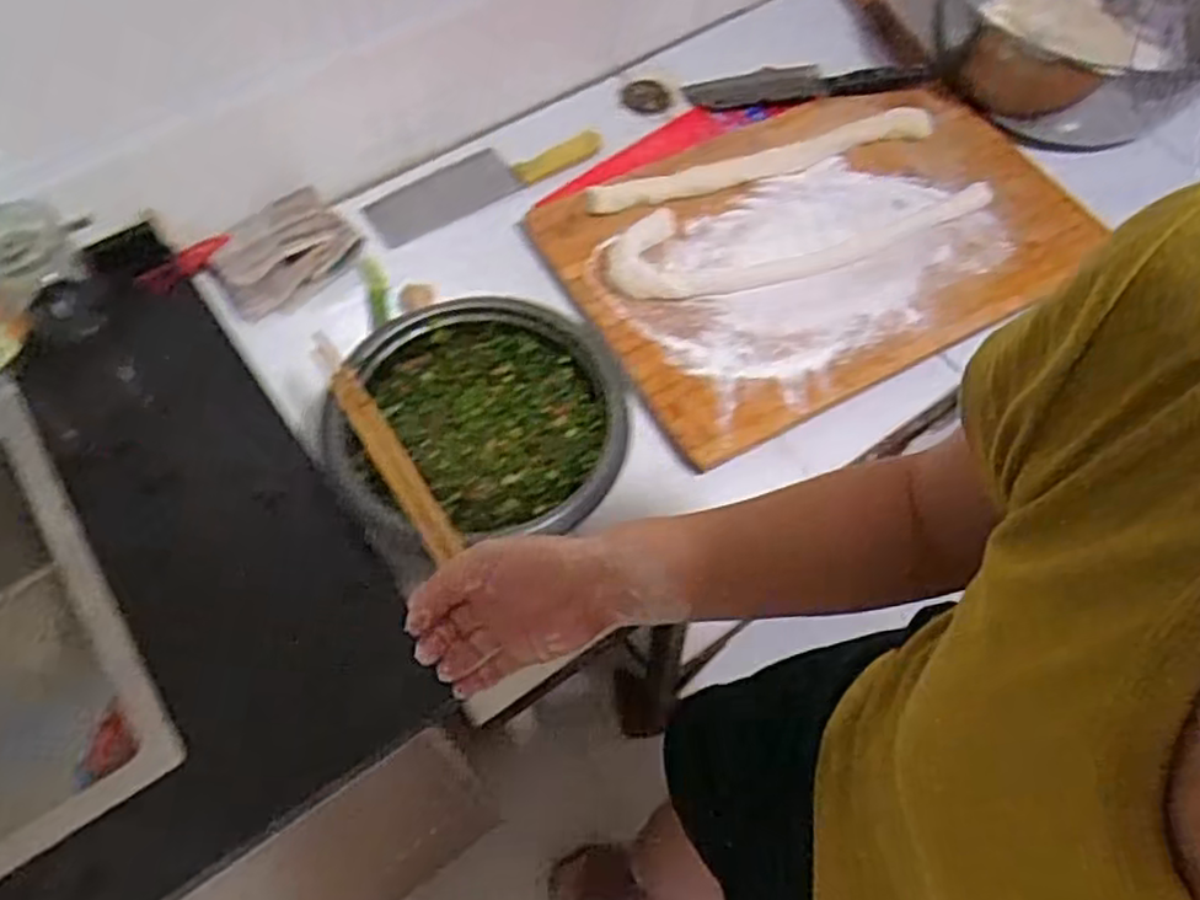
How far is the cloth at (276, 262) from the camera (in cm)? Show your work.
Edge pixels: (229, 302), (346, 219)
Real span ≈ 15.5 cm
Apparent span = √((346 − 229)² + (302 − 219)²) = 143 px
Focal length ≈ 880 px
Depth = focal length × real span / apparent span = 880 × 15.5 / 143 = 95.4 cm
